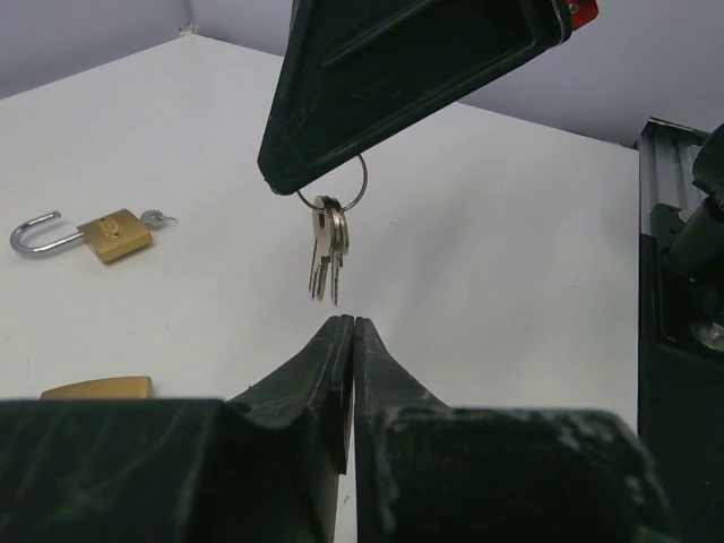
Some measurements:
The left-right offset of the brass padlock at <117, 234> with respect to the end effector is 189 mm left.
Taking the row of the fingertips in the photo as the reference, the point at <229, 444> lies below it.
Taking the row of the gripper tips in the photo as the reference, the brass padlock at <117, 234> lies above it.
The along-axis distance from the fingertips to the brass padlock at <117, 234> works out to 153 mm.
